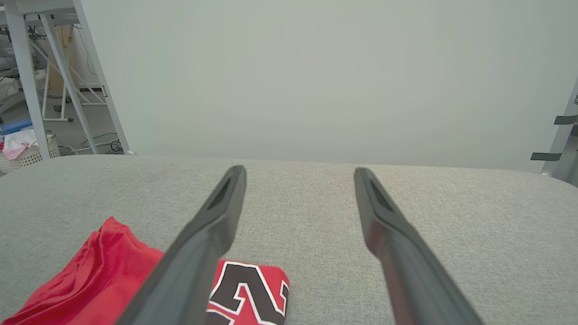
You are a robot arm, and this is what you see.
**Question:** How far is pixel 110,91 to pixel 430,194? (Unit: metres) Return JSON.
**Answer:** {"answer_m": 0.883}

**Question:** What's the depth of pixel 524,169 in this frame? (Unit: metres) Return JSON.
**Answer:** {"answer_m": 0.658}

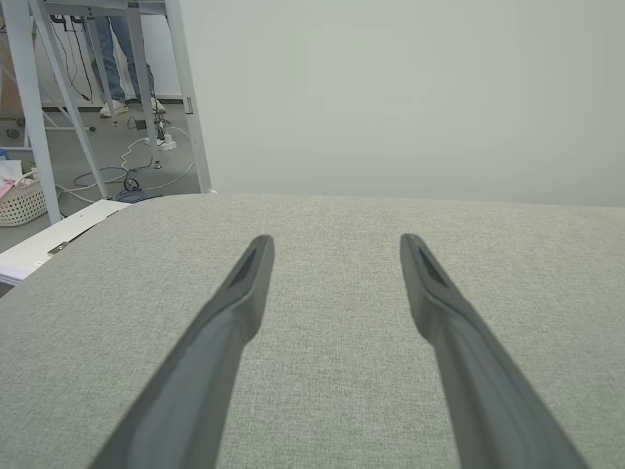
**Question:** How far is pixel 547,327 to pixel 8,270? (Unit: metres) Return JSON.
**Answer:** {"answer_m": 0.931}

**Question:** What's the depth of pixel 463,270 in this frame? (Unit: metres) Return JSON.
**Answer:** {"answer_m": 0.313}

